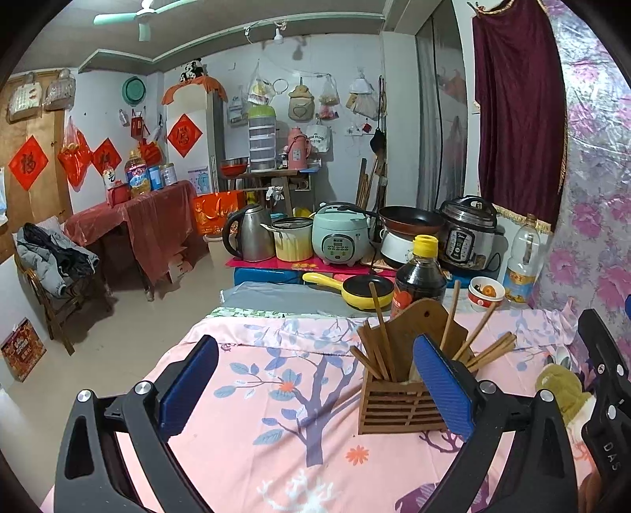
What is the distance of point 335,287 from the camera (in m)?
0.725

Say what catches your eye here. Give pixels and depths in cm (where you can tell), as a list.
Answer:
- small yellow pan (365, 292)
- dark sauce bottle (420, 282): 29.0 cm

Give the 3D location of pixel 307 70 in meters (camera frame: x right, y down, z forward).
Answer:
(-0.084, -1.888, 1.745)

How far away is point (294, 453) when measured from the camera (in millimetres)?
261

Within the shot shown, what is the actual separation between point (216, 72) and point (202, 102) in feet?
1.847

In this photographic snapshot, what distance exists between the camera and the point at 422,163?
188.6cm

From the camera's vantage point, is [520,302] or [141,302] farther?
[141,302]

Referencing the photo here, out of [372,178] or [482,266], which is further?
[372,178]

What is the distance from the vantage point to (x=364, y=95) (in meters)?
1.792

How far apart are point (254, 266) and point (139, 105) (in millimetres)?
2660

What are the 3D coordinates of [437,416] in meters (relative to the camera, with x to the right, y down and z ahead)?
(0.172, 0.210, 0.266)

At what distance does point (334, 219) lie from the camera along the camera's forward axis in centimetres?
84.4

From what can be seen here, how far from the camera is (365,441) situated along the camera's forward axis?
0.280m

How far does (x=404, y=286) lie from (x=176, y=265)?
1.930 meters

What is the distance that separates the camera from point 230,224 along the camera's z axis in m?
0.910

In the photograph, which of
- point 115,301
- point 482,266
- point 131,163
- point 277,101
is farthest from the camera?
point 277,101

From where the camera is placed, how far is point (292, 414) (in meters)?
0.325

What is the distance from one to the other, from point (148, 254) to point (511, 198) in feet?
6.608
